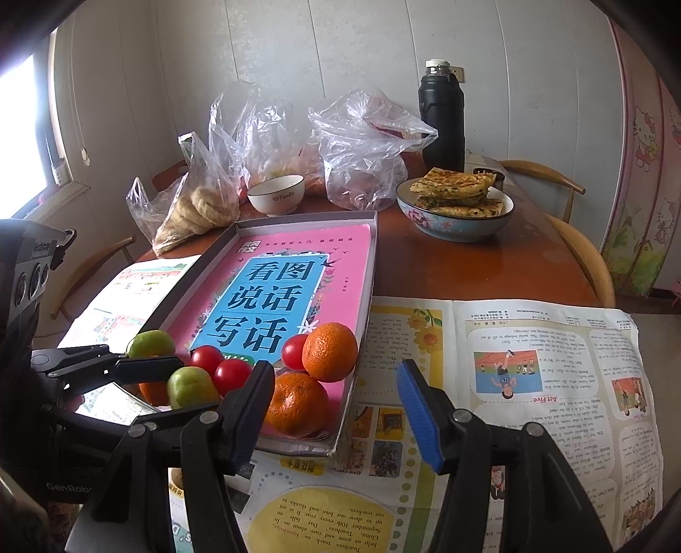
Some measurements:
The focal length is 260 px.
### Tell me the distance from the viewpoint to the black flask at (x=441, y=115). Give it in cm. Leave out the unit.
41.2

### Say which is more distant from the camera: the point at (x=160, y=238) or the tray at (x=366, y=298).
point at (x=160, y=238)

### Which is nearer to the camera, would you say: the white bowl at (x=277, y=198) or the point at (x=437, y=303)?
point at (x=437, y=303)

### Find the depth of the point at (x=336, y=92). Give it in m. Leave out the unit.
0.844

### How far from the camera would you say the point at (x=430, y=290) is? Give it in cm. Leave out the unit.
26.4

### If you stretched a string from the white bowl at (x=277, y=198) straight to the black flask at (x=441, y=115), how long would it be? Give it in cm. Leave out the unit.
37.9

